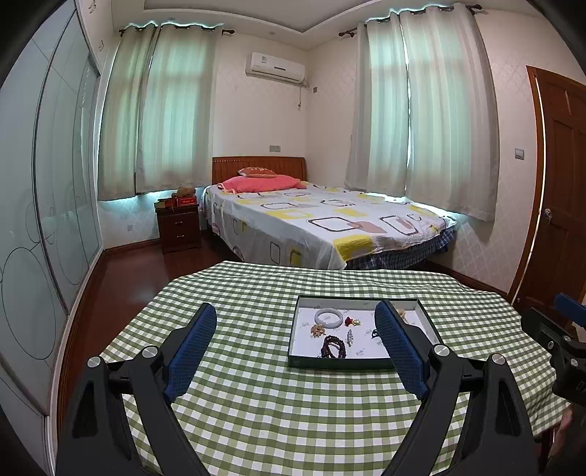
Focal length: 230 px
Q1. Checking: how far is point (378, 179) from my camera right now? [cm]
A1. 212.0 centimeters

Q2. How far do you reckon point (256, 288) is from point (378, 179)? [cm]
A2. 192.4 centimeters

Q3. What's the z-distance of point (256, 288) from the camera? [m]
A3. 0.661 meters

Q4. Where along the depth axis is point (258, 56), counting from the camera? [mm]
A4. 2119 millimeters

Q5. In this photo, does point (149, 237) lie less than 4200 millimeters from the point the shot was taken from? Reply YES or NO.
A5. YES

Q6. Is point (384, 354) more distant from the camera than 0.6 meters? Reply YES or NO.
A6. NO

